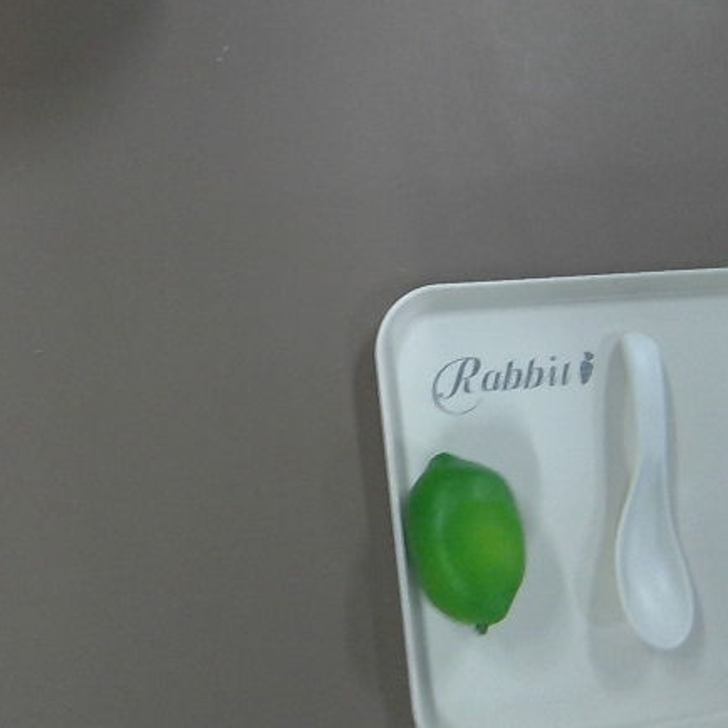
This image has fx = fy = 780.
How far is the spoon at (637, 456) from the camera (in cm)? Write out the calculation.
True size ≈ 14.7 cm
Endpoints: (622, 336), (663, 647)
Size in the image = √((663 - 622)² + (647 - 336)²) = 314 px
Depth = focal length · true size / size in the image = 780 · 14.7 / 314 = 36.5 cm
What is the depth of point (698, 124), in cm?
44.6
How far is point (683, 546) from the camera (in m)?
0.38
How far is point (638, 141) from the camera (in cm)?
43.7
